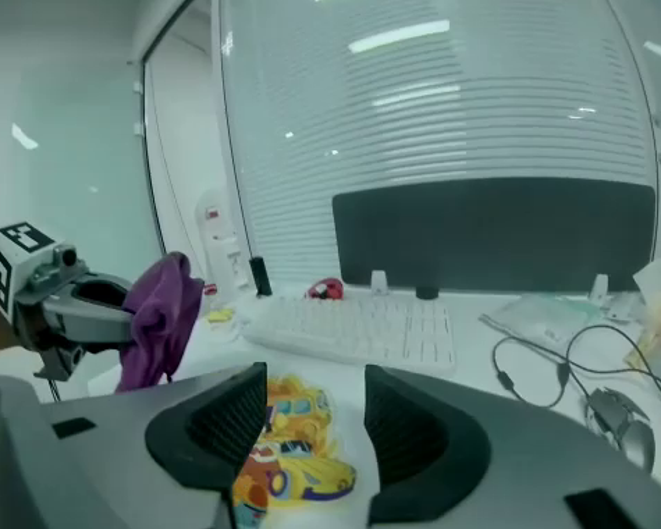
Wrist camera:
What distance separates the surface at (170, 333) from the camera?
14.0 cm
More than 15 cm between the camera and the surface at (359, 364)?
Yes
How far do you reckon the surface at (170, 333) is from the surface at (369, 144)?
53.8 cm
From where the camera is, is the surface at (132, 375) the more distant one compared to the surface at (153, 137)?
No
Next: the surface at (298, 163) or the surface at (369, 144), which is closer to the camera?
The surface at (369, 144)
The surface at (256, 379) — depth?
8.8 cm
